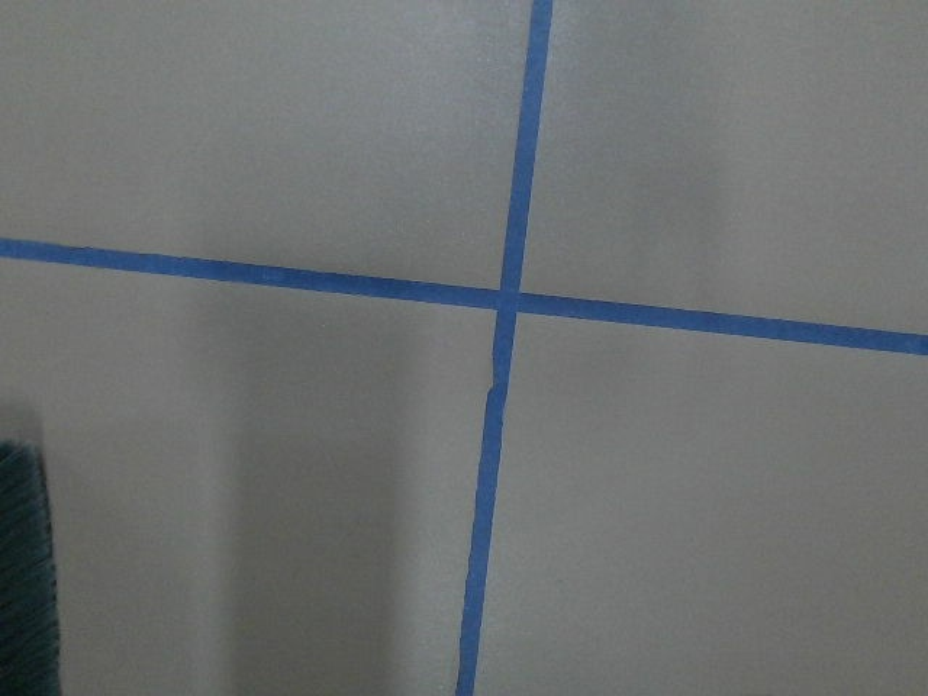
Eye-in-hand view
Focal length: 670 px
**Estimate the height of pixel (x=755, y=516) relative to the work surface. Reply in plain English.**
Its height is 0.0 centimeters.

